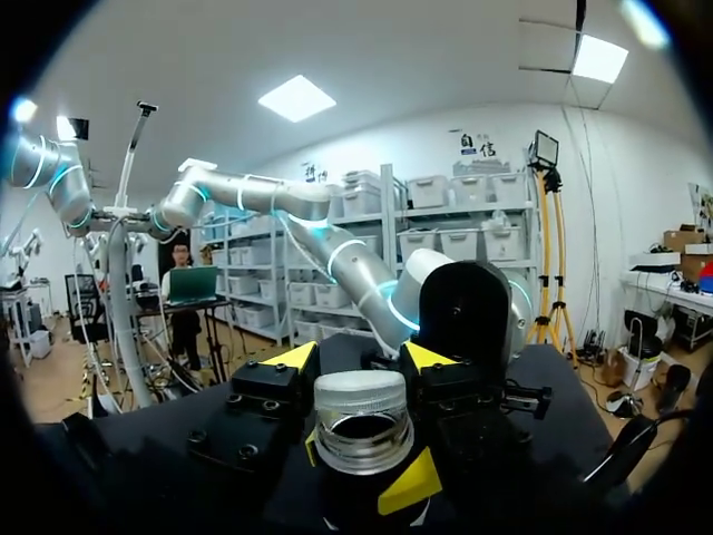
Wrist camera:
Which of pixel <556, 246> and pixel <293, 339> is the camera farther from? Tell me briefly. Pixel <293, 339>.
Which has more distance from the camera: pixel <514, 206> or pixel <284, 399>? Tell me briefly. It's pixel <514, 206>.
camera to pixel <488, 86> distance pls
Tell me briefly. Around 1.54 meters.
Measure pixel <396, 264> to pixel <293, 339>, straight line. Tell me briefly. Somewhere around 1.34 meters.
